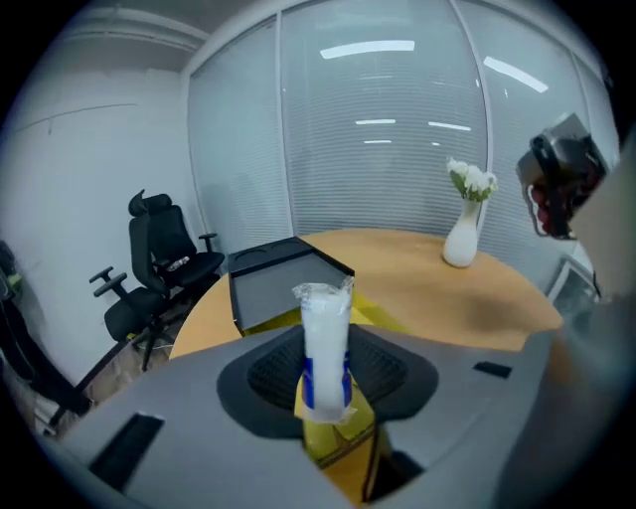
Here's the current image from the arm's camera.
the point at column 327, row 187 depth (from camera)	31.5 inches
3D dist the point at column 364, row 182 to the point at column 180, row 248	67.3 inches
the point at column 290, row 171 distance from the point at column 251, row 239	25.2 inches
